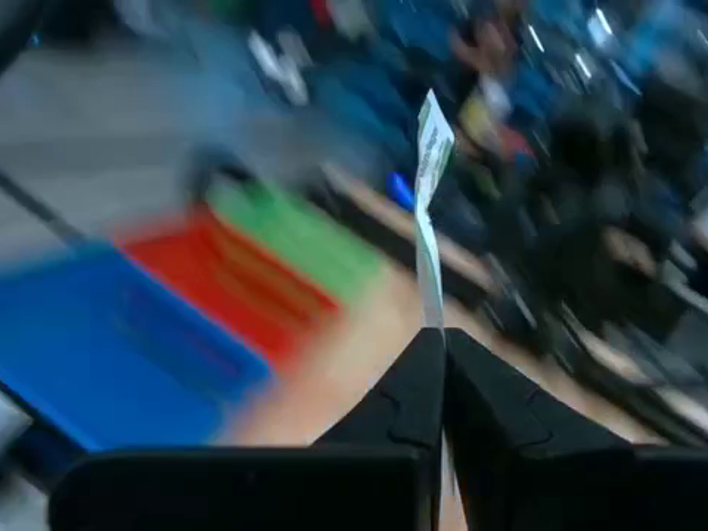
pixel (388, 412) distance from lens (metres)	0.066
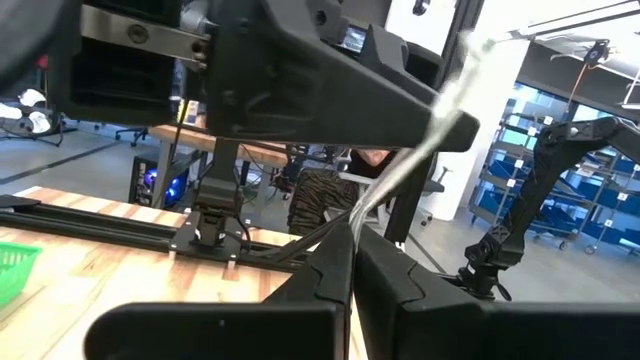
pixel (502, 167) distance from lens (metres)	4.373
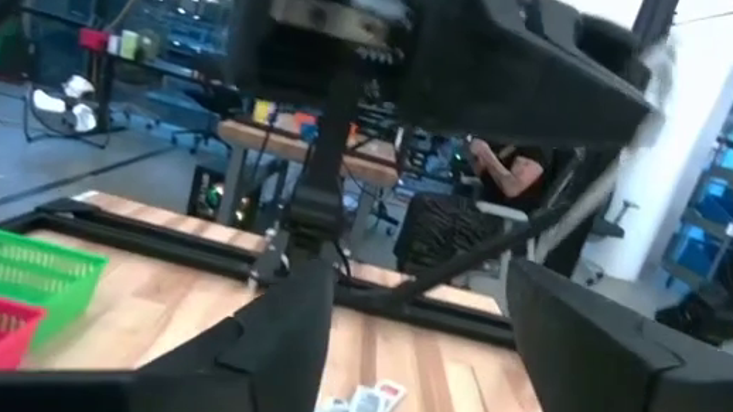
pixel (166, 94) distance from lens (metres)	4.264
